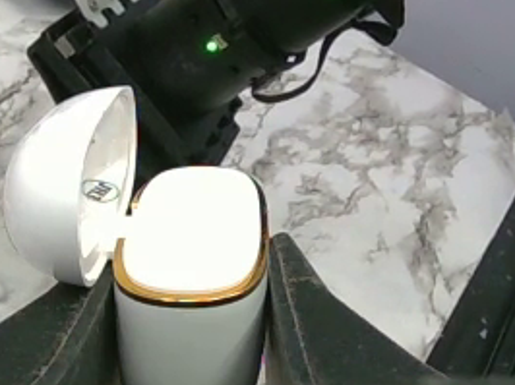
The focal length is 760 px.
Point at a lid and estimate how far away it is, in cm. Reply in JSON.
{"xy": [68, 180], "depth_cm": 10.1}
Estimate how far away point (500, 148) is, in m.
0.678
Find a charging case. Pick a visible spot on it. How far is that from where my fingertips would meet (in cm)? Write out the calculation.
Where the fingertips would meet: at (199, 252), depth ≈ 14.9 cm
Charging case: at (184, 242), depth ≈ 11.1 cm
Forward = object depth − fingertip depth = 11.1 − 14.9 = -3.8 cm
Right of the fingertips ≈ -0.1 cm
Down from the fingertips ≈ -0.6 cm
Total distance = √(forward² + right² + down²) = √((-3.8)² + (-0.1)² + (-0.6)²) = 3.8 cm
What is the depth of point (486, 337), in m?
0.471
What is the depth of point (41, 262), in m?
0.103
